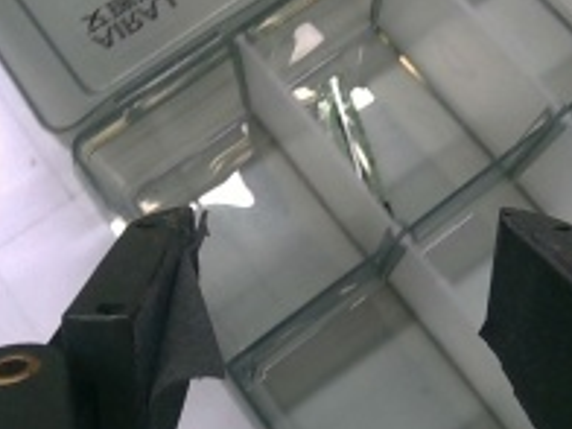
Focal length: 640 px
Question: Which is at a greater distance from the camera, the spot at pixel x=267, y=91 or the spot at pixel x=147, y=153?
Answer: spot at pixel x=147, y=153

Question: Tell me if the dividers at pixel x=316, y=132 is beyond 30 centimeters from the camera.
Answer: nope

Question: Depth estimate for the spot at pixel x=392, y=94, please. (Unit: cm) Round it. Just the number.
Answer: 20

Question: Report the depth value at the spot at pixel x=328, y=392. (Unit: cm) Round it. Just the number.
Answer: 17

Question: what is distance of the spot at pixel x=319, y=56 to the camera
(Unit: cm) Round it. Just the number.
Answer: 20

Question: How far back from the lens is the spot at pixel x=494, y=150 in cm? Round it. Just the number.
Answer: 19

